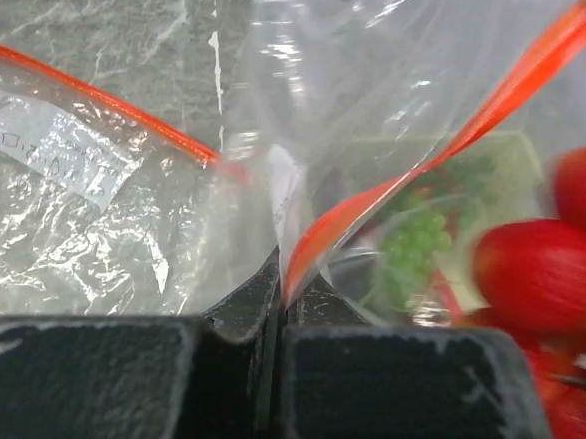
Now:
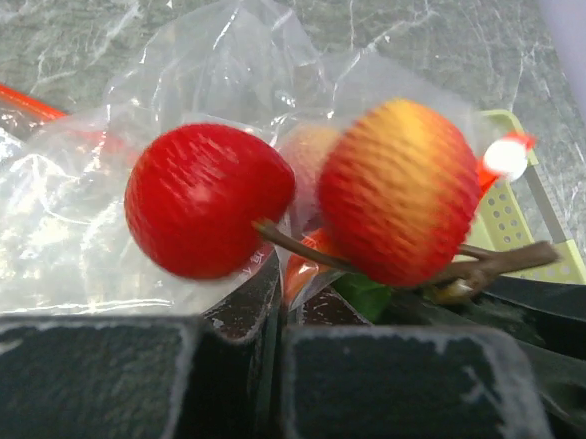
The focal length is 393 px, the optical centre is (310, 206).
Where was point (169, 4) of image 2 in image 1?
[214, 13]
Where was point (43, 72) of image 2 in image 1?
[100, 68]
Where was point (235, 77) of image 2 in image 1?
[272, 84]
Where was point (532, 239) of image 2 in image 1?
hidden
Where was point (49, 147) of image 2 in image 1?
[103, 136]
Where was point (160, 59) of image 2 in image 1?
[204, 63]
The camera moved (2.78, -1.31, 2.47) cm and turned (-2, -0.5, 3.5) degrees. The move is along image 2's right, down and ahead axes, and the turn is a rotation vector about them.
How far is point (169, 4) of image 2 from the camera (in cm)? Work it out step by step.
In image 1: (214, 13)
Lens distortion: small
With the camera's turn undone = (214, 13) rotated by (2, 0.5, -3.5) degrees = (204, 2)
Parallax in x = 204 - 169 = 35 px
Pixels from centre = 204 - 310 = -106 px
Depth = (focal length * move right - pixels from centre * move ahead) / parallax = (393 * 2.78 - (-106) * 2.47) / 35 = (1092.54 - (-261.82)) / 35 = 1354.36 / 35 = 38.7 cm
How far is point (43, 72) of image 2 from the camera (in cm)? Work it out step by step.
In image 1: (100, 68)
Lens distortion: small
With the camera's turn undone = (100, 68) rotated by (2, 0.5, -3.5) degrees = (93, 66)
Parallax in x = 93 - 43 = 50 px
Pixels from centre = 93 - 310 = -217 px
Depth = (focal length * move right - pixels from centre * move ahead) / parallax = (393 * 2.78 - (-217) * 2.47) / 50 = (1092.54 - (-535.99)) / 50 = 1628.53 / 50 = 32.6 cm
